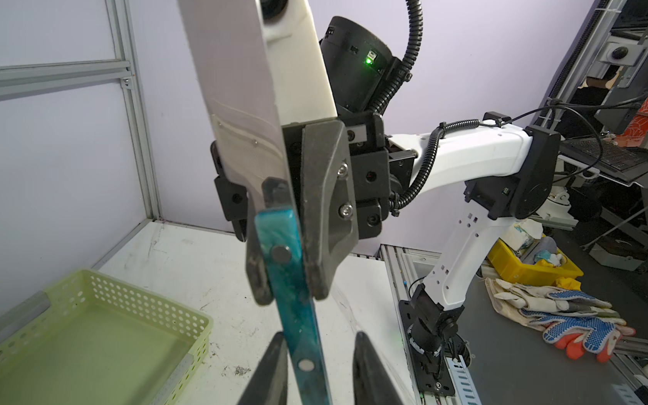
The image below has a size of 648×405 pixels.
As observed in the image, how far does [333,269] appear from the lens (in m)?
0.104

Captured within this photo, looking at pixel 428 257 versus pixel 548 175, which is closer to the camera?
pixel 548 175

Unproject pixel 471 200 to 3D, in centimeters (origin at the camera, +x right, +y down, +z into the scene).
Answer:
(23.1, -0.4, 40.9)

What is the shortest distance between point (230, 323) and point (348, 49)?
0.536 metres

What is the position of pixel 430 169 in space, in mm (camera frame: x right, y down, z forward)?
(107, -31, 262)

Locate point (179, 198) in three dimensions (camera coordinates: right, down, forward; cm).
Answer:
(-43.6, -1.1, 78.5)

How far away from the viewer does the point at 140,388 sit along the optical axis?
42.4 cm

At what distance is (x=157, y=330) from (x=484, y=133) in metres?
0.627

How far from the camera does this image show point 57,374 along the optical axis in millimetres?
419

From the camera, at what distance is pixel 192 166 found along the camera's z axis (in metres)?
0.736

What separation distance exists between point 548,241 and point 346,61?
911 mm

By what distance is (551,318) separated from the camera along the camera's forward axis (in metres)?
0.660

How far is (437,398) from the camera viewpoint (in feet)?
1.610

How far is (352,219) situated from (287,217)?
0.242 feet

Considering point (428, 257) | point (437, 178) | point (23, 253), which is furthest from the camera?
point (428, 257)

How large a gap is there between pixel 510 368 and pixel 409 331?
0.734 ft

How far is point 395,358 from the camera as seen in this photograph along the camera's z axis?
542 mm

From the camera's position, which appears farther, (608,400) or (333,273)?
(608,400)

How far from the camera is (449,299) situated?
47.1cm

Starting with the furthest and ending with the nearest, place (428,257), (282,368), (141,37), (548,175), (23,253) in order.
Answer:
(428,257) → (141,37) → (23,253) → (548,175) → (282,368)

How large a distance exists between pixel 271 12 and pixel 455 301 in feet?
1.677

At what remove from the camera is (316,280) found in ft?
0.264
